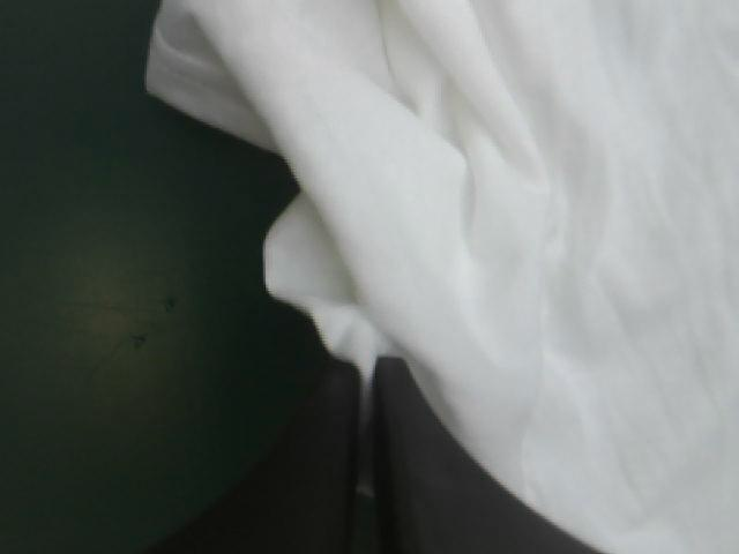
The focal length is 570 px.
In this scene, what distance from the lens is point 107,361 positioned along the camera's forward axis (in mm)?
167

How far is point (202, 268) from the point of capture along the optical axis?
0.16 m

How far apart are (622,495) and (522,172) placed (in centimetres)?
9.6

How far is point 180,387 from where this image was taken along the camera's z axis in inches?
6.64

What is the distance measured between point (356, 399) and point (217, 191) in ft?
0.27

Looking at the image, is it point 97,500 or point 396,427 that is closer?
point 396,427

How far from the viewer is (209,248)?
161 mm

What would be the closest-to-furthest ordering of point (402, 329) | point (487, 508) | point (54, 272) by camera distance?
point (487, 508) → point (402, 329) → point (54, 272)

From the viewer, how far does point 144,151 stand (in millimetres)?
156

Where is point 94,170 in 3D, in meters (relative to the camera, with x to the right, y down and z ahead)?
(-0.074, -0.021, 0.157)

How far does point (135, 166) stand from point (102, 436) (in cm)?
8.1

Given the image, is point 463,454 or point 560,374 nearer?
point 463,454

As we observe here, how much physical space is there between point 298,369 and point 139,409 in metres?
0.05

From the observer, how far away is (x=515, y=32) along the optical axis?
0.465 feet

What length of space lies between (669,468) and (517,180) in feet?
0.31

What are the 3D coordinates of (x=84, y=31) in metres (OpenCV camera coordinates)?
(-0.073, -0.057, 0.151)

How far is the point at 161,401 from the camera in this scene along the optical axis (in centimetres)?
16.9

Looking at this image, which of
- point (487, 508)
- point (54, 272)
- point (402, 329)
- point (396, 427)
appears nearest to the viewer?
point (487, 508)

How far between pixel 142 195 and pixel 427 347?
0.09 metres

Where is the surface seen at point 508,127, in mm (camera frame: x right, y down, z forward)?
(35, -29, 139)

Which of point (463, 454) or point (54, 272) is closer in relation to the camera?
point (463, 454)

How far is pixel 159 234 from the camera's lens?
16.0 centimetres

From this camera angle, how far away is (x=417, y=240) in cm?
12.9
